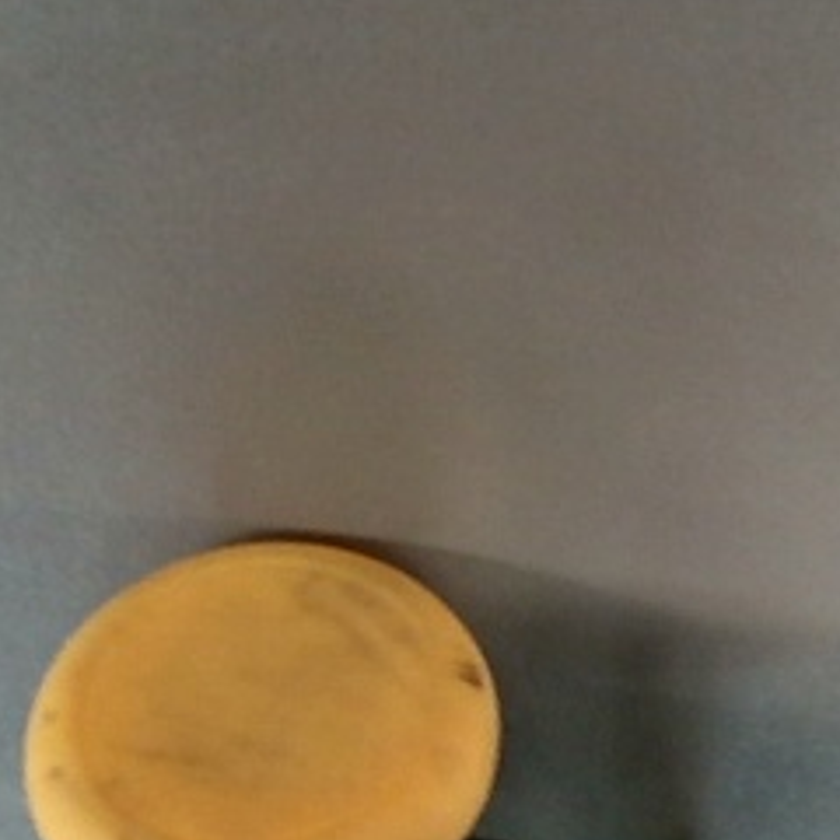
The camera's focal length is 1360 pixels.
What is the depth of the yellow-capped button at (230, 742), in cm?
11.0
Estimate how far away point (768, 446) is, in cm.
11.0
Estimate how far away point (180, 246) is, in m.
0.11
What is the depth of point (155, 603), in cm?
11.7
